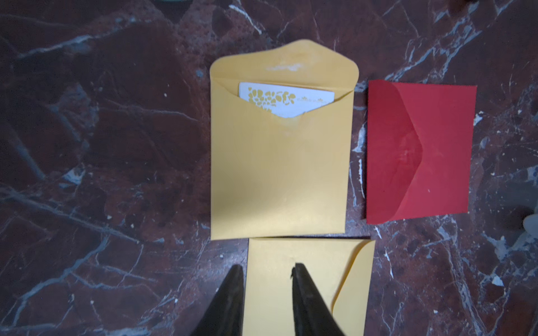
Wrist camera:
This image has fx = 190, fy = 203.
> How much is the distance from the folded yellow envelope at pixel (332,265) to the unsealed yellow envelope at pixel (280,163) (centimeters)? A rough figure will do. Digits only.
9
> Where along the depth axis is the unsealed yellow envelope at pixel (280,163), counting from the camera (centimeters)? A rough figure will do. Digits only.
15
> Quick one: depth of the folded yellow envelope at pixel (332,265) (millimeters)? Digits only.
161
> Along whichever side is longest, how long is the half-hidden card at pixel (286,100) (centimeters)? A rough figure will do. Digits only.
6
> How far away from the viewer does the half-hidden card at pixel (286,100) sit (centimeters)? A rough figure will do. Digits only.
14
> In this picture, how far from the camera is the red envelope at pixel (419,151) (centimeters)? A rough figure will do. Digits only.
16
